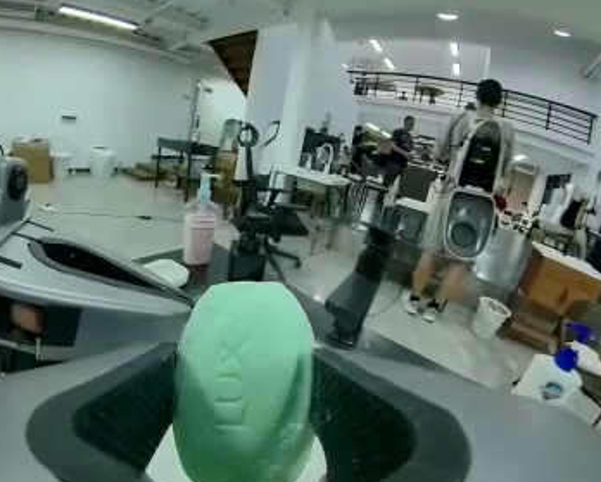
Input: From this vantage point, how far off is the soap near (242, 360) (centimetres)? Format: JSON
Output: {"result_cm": 8.6}
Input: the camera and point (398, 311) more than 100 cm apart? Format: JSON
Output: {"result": true}
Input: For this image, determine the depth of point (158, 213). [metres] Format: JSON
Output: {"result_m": 2.787}
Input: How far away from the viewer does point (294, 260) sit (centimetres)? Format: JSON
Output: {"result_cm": 237.7}
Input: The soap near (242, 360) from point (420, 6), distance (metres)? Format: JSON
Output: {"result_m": 3.144}
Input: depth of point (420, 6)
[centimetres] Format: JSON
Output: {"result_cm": 191.7}
